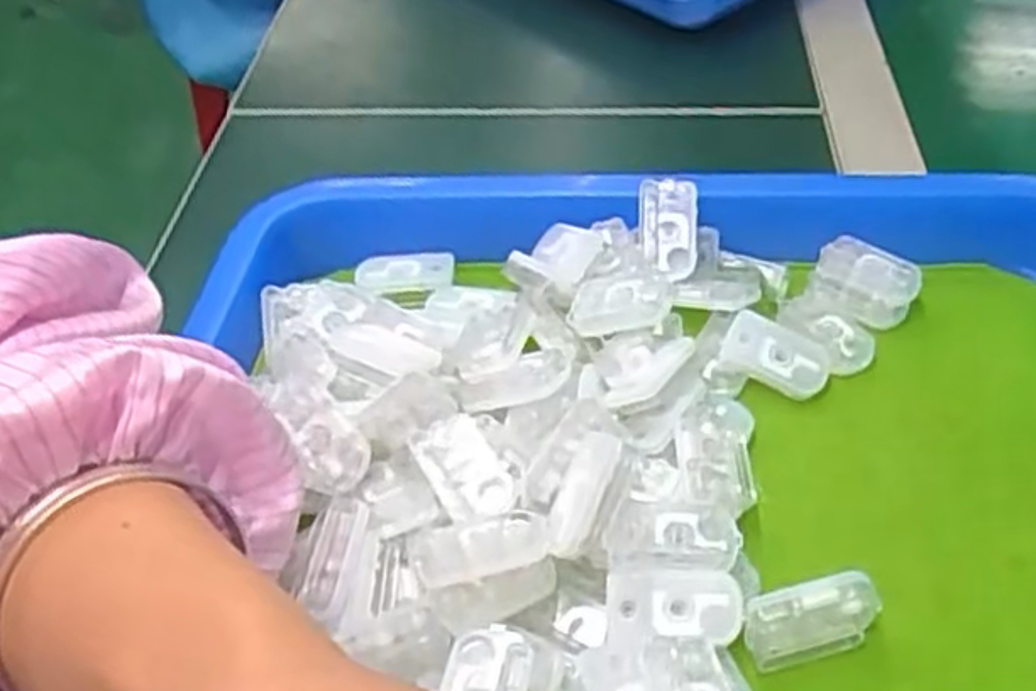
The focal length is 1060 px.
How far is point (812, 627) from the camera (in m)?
0.280
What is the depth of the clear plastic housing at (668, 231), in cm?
39.1
